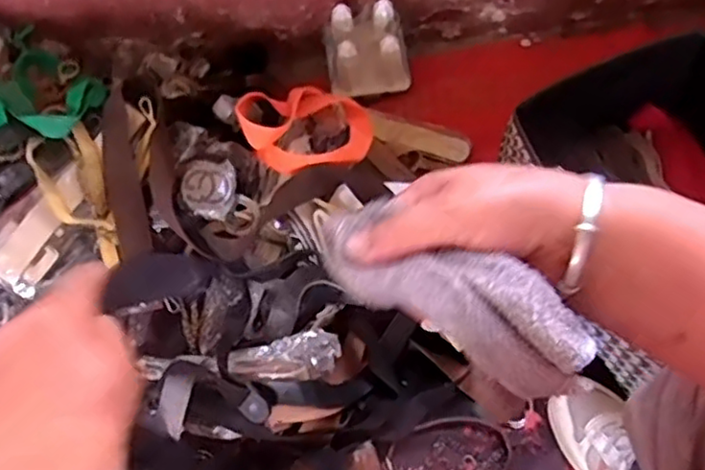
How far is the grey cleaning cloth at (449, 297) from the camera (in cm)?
31.2
